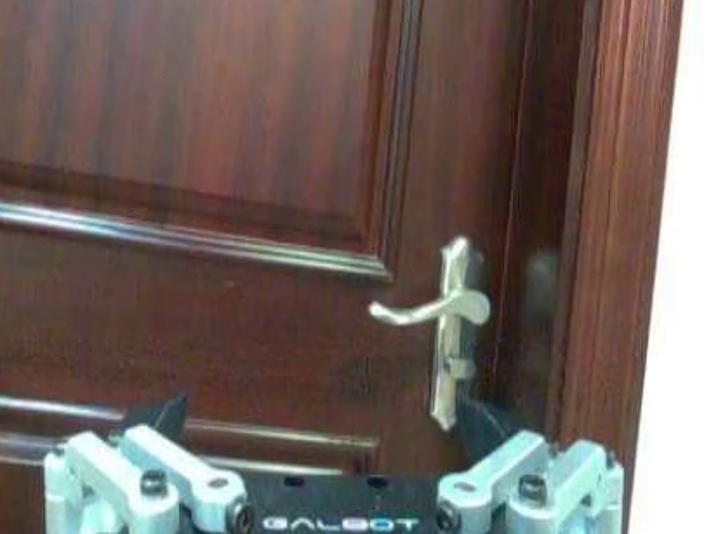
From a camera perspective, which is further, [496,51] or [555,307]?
[496,51]

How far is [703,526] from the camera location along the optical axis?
57.1 centimetres

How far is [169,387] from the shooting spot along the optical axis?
549 millimetres

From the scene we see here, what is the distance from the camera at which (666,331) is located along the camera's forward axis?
0.55 m

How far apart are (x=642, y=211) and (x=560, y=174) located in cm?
6.8

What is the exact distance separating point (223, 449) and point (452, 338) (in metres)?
0.24

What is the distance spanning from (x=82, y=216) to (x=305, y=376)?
246 millimetres

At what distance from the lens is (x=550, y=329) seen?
0.53 meters

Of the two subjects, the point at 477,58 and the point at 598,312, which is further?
the point at 477,58

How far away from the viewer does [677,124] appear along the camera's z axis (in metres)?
0.54

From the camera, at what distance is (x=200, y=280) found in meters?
0.55

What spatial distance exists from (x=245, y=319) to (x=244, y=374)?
4.2cm

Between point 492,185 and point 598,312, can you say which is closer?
point 598,312

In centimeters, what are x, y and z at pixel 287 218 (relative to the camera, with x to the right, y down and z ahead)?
(-6.7, -3.6, 56.2)

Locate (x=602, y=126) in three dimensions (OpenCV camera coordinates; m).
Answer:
(0.208, -0.090, 0.505)

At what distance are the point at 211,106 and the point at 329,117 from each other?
116mm

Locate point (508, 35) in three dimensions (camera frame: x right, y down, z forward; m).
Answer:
(0.155, -0.178, 0.595)

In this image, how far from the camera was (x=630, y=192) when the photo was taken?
19.90 inches

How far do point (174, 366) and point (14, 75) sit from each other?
0.833 ft

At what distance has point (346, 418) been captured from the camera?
0.59 metres

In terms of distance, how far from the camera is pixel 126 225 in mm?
529
